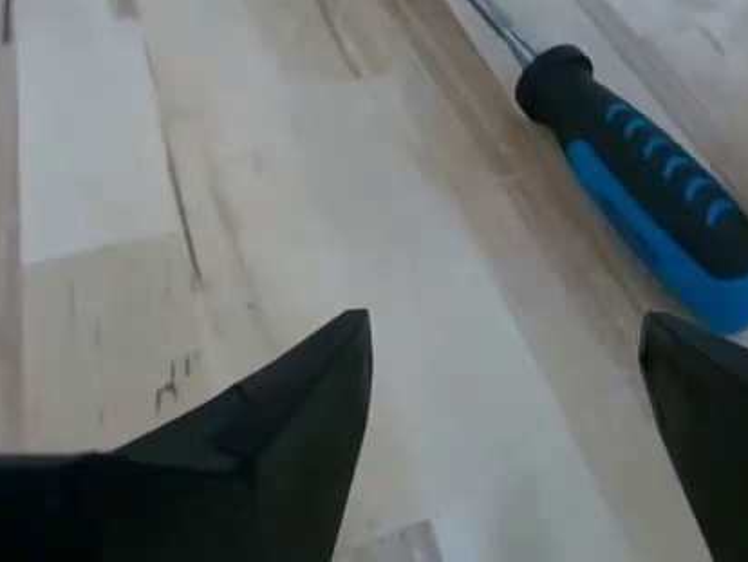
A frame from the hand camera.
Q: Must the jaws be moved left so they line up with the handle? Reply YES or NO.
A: NO
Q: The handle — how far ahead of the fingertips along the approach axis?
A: Something like 79 mm.
